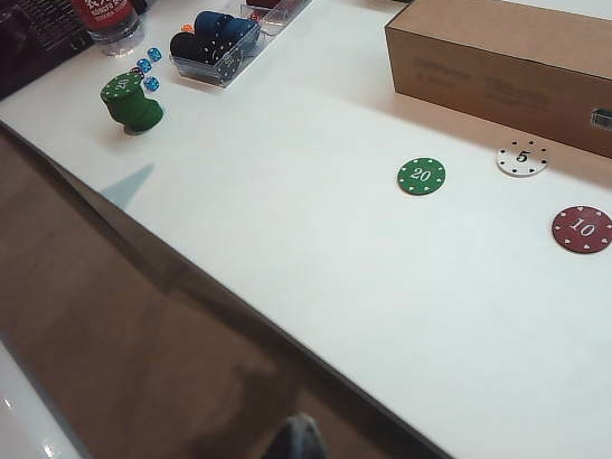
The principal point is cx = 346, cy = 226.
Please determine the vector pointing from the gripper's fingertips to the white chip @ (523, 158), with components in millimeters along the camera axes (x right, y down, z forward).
(147, -91, 302)

